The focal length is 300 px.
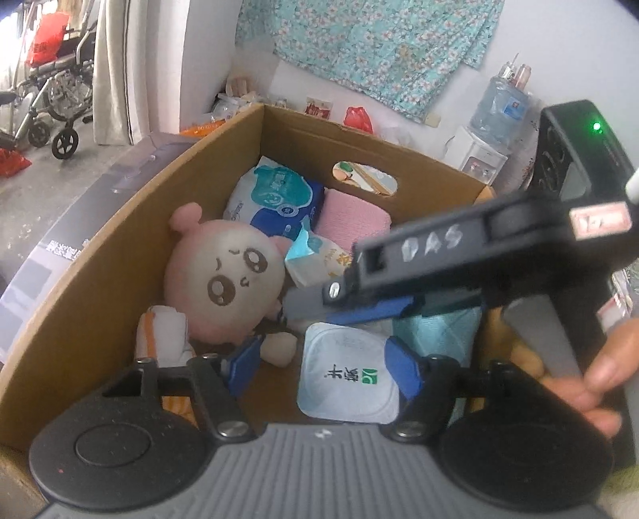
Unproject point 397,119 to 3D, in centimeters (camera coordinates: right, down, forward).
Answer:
(45.2, -91.2, 160.2)

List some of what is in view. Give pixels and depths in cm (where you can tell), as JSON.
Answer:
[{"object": "water dispenser", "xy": [487, 135]}, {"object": "pink towel", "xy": [354, 217], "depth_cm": 33.8}, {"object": "dark flat box", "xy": [80, 215], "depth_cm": 33.6}, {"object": "blue tissue pack", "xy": [276, 196], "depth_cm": 30.9}, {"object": "white wipes pack", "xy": [347, 375], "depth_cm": 18.4}, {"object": "cardboard box", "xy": [119, 255], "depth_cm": 15.2}]

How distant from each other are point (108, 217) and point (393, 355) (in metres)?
0.42

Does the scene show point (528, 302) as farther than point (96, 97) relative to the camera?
No

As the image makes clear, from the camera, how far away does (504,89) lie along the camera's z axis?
1.16 m

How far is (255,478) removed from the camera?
45 millimetres

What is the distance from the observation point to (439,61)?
50.63 inches

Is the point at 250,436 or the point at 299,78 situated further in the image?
the point at 299,78

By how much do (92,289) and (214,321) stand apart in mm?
92

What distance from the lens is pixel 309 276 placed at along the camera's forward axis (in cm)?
21.7

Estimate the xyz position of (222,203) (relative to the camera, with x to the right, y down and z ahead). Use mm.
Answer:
(-98, -68, 280)

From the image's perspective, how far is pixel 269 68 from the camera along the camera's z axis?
1.43 metres

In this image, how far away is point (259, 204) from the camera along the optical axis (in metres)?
0.29

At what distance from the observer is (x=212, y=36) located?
1064 millimetres

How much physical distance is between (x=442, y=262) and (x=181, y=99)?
1455 millimetres

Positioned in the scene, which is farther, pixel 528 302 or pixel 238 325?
pixel 238 325

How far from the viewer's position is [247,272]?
0.691 feet
